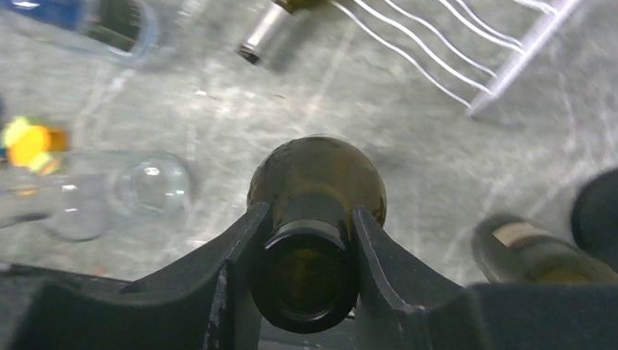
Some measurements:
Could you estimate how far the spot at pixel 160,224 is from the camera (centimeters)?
Somewhere near 54 cm.

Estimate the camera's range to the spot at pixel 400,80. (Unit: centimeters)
Roughly 46 cm from the viewpoint.

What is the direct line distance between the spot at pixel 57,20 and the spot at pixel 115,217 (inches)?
10 in or so.

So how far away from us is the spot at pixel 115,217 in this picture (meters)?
Around 0.55 m.

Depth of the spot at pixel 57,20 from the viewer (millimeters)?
About 401 mm.

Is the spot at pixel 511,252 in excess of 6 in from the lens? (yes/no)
Yes.

